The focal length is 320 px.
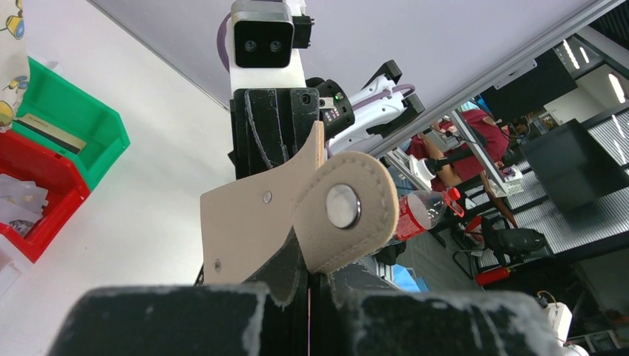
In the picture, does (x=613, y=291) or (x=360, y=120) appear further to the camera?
(x=613, y=291)

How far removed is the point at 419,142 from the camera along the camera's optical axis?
183.4 cm

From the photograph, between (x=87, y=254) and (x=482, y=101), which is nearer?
(x=87, y=254)

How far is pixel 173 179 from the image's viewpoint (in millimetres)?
624

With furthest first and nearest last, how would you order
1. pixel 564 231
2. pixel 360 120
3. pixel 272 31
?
pixel 564 231 → pixel 360 120 → pixel 272 31

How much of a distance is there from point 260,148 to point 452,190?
678 mm

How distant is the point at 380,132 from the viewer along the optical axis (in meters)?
0.541

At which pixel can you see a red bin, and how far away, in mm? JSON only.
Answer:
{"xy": [44, 193], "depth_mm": 446}

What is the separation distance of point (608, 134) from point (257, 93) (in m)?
4.596

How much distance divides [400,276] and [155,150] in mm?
2050

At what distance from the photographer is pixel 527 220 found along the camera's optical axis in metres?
3.836

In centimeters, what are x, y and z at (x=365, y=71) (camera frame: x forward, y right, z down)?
(81.8, 11.6, -27.4)

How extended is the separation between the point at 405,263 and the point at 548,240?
199.9 cm

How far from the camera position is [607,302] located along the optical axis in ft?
10.263

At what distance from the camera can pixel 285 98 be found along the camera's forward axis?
0.233 meters

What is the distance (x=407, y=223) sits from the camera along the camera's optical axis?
32.13 inches

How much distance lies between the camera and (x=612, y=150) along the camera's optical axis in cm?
341.5

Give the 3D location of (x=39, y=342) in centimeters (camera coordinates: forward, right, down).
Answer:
(38.2, -33.6, 19.6)
